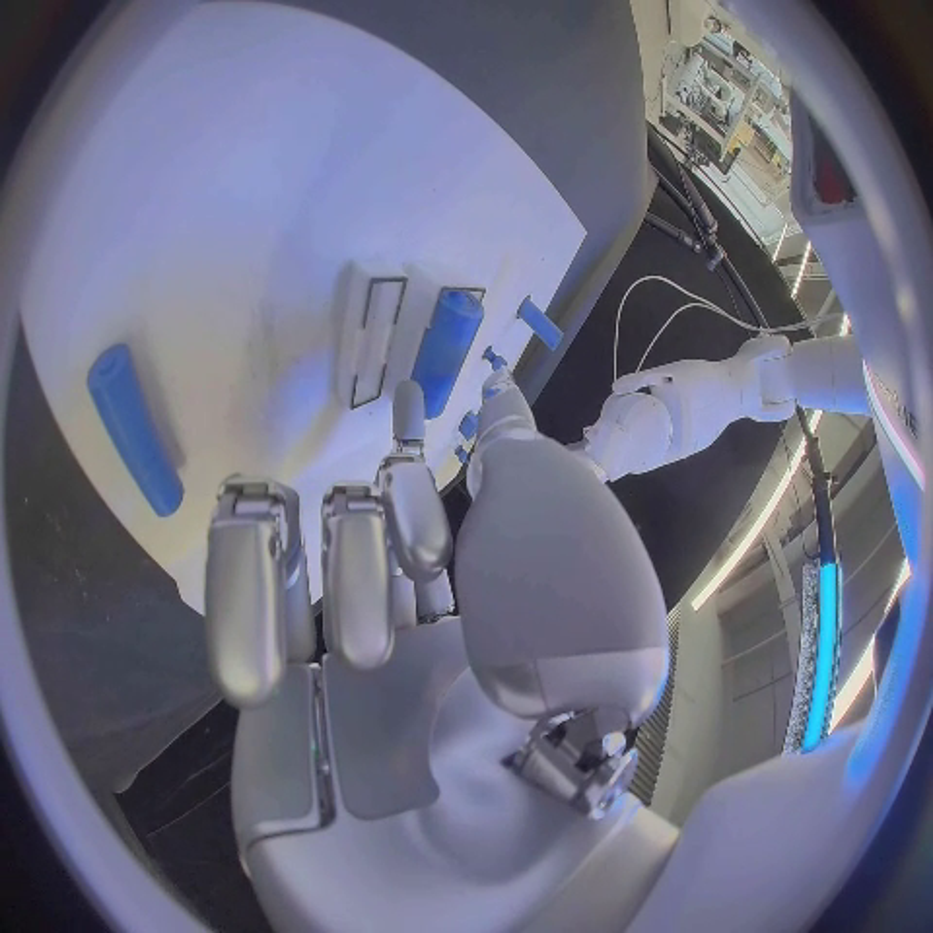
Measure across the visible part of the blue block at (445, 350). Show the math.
Physical size ≈ 2.2 cm
Edge pixels: (423, 342), (465, 358)
Size in the image = √((465 − 423)² + (358 − 342)²) = 45 px
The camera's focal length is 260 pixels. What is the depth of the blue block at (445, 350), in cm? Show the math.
Distance = focal length × physical size / size in the image = 260 × 2.2 / 45 = 12.7 cm
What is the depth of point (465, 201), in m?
0.103
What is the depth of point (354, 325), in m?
0.096
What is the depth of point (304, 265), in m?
0.070
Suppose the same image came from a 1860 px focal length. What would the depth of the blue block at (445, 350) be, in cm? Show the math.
Distance = focal length × physical size / size in the image = 1860 × 2.2 / 45 = 90.9 cm
